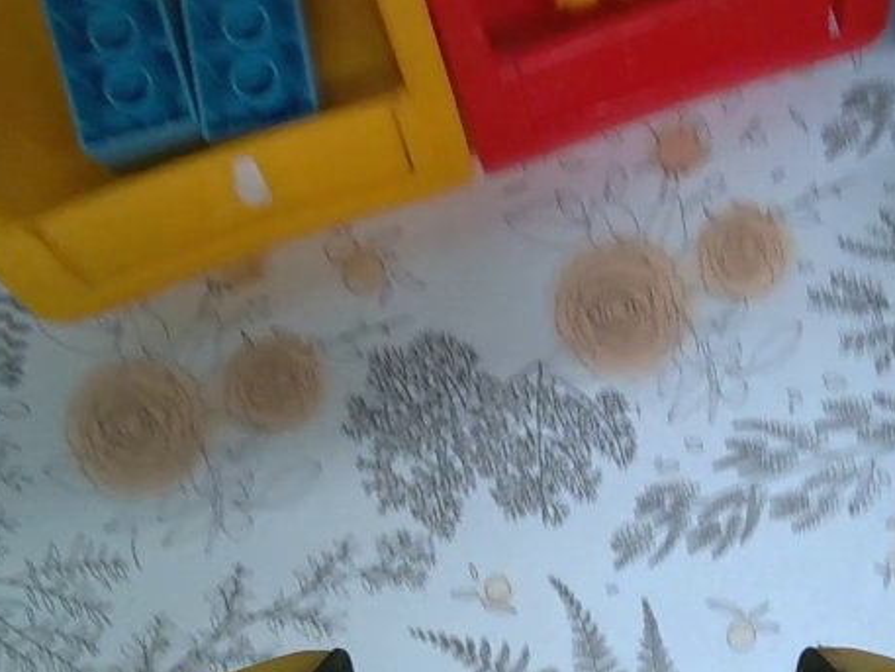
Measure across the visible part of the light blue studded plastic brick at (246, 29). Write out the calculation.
Real span ≈ 3.1 cm
Edge pixels: (188, 39), (302, 21)
Span in pixels = sqrt((302 - 188)^2 + (39 - 21)^2) = 115 px
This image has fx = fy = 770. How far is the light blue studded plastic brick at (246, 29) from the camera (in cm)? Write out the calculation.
Depth = focal length * real span / span in pixels = 770 * 3.1 / 115 = 20.8 cm
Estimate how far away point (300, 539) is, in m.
0.223
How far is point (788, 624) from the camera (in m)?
0.227
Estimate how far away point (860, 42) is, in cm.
21.2
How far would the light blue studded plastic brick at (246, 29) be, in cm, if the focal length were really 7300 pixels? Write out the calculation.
Depth = focal length * real span / span in pixels = 7300 * 3.1 / 115 = 196.8 cm
